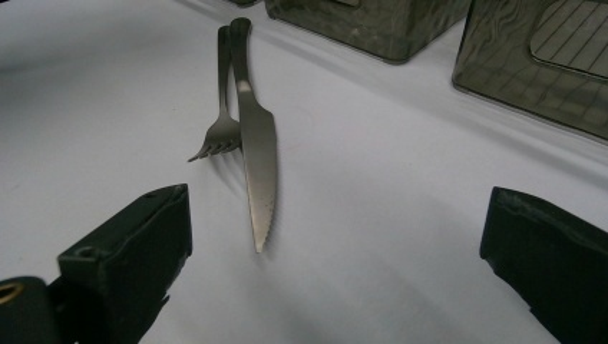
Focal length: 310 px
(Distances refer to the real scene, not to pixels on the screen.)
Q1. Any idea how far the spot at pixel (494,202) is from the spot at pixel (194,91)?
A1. About 0.206m.

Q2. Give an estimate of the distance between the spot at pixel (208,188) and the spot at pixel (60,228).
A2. About 0.079m.

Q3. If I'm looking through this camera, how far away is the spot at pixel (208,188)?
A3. About 0.166m.

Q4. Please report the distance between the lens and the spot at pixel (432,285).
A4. About 0.120m.

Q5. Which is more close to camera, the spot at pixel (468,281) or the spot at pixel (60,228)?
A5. The spot at pixel (468,281).

